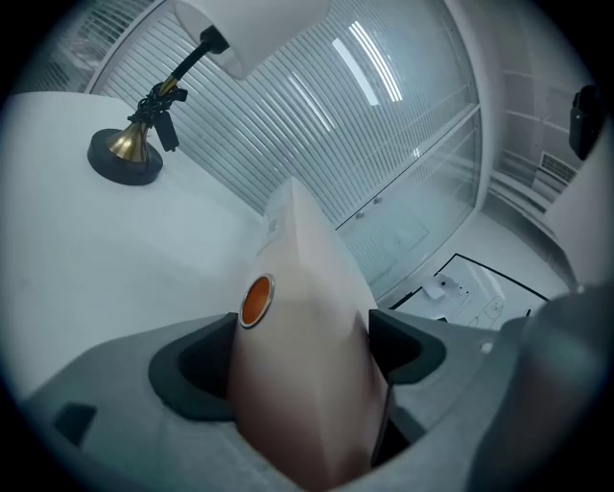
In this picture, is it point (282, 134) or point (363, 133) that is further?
point (363, 133)

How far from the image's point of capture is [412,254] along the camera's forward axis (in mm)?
1033

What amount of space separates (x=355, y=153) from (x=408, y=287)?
1271 millimetres

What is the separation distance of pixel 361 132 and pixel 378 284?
1.118 m

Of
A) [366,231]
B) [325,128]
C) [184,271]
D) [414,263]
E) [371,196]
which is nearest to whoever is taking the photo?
[184,271]

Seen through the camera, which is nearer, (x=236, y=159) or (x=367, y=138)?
(x=236, y=159)

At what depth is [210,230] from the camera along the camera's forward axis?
0.741 ft

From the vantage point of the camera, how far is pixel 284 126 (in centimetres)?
36.2

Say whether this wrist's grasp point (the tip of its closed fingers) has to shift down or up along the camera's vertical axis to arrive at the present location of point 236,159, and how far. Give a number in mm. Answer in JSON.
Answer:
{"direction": "up", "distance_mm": 304}

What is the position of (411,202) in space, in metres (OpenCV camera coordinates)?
(0.574, -0.224, 0.687)

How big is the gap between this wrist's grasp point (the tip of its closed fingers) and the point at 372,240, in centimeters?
74.7

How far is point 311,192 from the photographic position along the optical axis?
0.515 meters

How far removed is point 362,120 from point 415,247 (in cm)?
101.1

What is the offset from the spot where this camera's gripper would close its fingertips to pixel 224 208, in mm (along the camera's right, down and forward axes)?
(-206, -137, 206)

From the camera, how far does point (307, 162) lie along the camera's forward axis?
1.477 ft

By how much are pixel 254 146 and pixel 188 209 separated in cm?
28.7

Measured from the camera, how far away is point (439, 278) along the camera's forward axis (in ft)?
3.141

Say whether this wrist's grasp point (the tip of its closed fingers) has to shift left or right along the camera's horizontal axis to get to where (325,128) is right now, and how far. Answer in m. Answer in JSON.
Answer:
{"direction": "right", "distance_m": 0.051}

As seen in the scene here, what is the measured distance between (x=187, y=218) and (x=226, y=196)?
20.2 cm

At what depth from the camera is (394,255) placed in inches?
37.05

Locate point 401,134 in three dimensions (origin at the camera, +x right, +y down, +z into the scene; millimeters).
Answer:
(393, -454, 457)

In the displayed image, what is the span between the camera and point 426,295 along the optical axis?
95.1 centimetres

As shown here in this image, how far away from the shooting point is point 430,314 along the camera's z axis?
0.821 m

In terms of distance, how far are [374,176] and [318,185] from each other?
0.253 m

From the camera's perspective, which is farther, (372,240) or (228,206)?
(372,240)

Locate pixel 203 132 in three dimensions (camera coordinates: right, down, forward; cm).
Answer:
(-29.0, -31.0, 29.5)

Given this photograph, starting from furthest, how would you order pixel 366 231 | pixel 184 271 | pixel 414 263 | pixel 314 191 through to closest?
1. pixel 414 263
2. pixel 366 231
3. pixel 314 191
4. pixel 184 271
